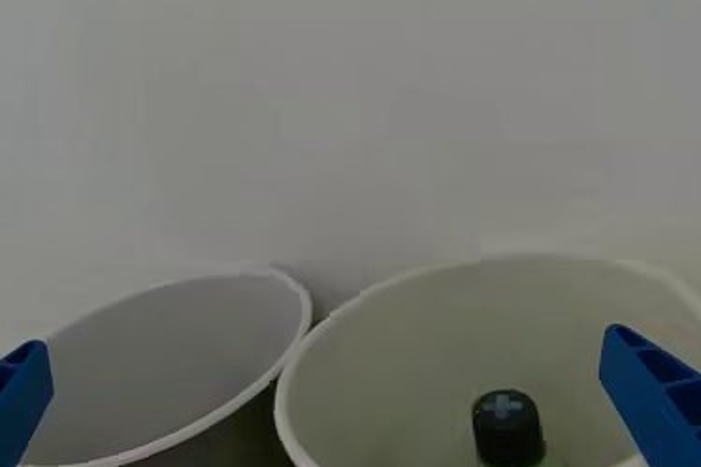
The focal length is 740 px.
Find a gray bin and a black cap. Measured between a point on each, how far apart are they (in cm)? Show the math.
Gray bin: at (159, 464), depth ≈ 35.2 cm
Black cap: at (504, 430), depth ≈ 33.2 cm
Difference in the image plane ≈ 16.2 cm
Depth difference = 35.2 - 33.2 = 2.0 cm
Total distance = √(difference in the image plane² + depth difference²) = √(16.2² + 2.0²) = 16.3 cm
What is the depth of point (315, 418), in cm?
37.6
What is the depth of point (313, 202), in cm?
48.8
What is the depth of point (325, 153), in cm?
47.3
